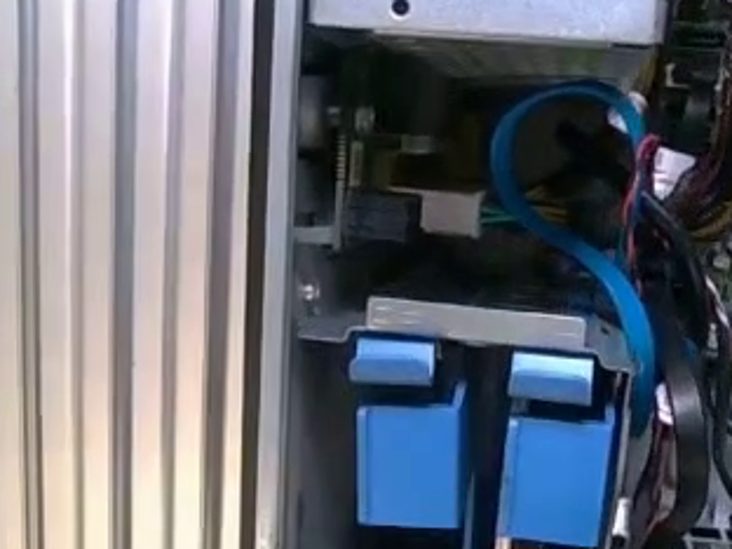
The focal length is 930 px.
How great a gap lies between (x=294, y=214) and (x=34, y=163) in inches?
9.03

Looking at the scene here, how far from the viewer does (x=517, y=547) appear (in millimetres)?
192

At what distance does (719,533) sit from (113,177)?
25.7 centimetres

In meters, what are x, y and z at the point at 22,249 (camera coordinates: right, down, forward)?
(-0.135, -0.009, 0.381)

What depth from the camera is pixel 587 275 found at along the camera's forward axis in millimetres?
230

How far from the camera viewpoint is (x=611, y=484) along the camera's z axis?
0.182 metres

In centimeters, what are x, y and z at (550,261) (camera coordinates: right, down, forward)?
(4.8, -0.3, 23.9)

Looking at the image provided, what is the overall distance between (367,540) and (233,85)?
17.4 cm

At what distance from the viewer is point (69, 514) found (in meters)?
0.389

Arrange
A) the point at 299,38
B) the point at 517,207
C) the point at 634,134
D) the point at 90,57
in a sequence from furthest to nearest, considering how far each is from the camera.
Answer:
1. the point at 90,57
2. the point at 517,207
3. the point at 634,134
4. the point at 299,38

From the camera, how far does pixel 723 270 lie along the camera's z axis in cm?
29.4

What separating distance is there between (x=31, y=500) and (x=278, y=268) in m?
0.268

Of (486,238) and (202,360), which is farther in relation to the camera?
(202,360)

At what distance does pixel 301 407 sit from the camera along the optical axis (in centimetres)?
20.1

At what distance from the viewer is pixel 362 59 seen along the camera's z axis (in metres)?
0.201

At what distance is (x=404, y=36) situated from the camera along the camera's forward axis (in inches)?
6.89

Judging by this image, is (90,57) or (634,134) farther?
(90,57)

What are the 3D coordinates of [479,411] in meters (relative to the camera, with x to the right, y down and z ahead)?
(0.025, 0.030, 0.197)

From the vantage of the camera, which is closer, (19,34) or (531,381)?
(531,381)

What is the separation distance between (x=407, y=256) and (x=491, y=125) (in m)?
0.049

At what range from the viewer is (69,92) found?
0.367 m

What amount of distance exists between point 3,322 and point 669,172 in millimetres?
267

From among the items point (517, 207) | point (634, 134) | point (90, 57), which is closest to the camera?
point (634, 134)
